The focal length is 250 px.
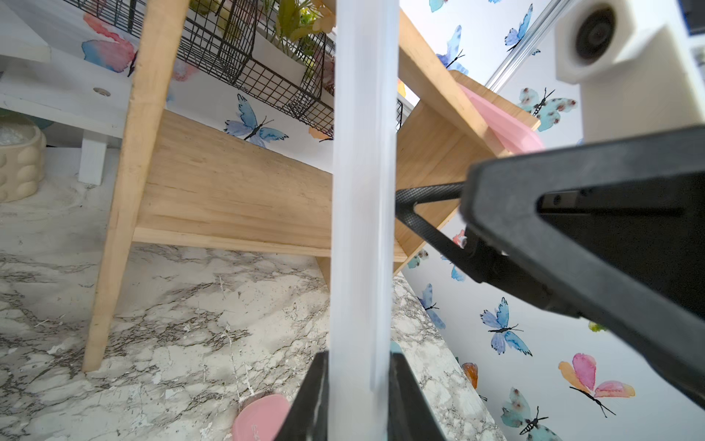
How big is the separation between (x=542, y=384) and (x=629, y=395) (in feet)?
0.50

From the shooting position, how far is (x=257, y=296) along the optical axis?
0.46 meters

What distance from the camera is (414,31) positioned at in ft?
0.57

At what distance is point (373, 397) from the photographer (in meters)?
0.07

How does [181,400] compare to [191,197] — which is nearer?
[191,197]

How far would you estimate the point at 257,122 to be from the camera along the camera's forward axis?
0.54 metres

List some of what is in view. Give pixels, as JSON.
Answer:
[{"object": "frosted case", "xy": [360, 229]}]

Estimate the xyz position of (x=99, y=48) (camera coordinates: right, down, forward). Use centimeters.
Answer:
(-38.6, -24.8, 37.2)

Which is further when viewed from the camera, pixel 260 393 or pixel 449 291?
pixel 449 291

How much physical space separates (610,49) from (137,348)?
0.48m

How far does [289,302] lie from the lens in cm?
49.5

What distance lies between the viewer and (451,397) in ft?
1.95

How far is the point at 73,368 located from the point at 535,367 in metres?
0.87

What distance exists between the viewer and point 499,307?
70.4 centimetres

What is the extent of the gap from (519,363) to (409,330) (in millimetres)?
299

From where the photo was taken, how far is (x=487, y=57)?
0.71 metres

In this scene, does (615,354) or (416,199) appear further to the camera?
(615,354)

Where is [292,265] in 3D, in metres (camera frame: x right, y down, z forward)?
(-0.145, 0.087, 0.568)
